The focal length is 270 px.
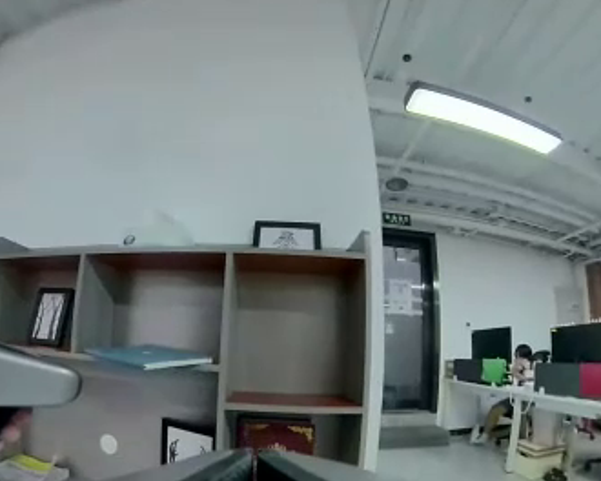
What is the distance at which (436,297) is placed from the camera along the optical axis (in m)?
3.414

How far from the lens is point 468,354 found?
3141 millimetres

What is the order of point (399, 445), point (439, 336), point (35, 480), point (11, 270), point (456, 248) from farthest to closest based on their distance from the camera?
1. point (456, 248)
2. point (439, 336)
3. point (399, 445)
4. point (11, 270)
5. point (35, 480)

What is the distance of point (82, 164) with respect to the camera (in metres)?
0.695

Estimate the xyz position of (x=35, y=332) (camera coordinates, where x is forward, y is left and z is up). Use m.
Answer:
(0.473, 0.657, -0.186)

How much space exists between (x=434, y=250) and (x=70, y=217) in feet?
12.745

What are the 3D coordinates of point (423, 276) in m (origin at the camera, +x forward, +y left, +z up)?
(3.567, -1.628, -0.410)

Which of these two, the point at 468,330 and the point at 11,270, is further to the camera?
the point at 468,330

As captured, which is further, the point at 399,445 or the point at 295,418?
the point at 399,445

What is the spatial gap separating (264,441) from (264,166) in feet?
2.114

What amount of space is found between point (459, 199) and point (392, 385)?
7.835 feet

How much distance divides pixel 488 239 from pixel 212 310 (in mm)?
4334

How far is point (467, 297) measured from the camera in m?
3.425

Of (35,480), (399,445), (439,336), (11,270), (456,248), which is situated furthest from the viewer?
(456,248)

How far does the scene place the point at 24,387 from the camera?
0.092 m

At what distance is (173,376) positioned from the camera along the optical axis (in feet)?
1.658

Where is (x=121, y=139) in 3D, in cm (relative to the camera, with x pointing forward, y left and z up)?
(73.3, 51.1, 32.9)

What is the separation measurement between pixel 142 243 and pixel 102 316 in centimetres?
20.2

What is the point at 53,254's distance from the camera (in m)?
0.458

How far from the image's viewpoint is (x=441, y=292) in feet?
11.273

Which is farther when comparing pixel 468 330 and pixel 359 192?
pixel 468 330

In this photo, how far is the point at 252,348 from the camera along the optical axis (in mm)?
548

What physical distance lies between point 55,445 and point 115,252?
1.790ft
